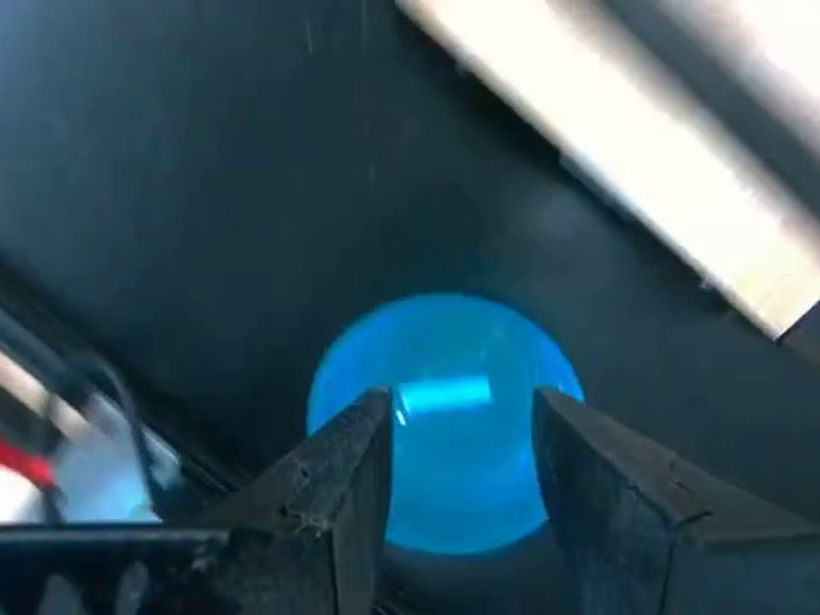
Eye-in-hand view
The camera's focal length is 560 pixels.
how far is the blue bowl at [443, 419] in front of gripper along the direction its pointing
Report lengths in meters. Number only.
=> 0.152
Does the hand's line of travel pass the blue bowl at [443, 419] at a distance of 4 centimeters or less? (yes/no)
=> no
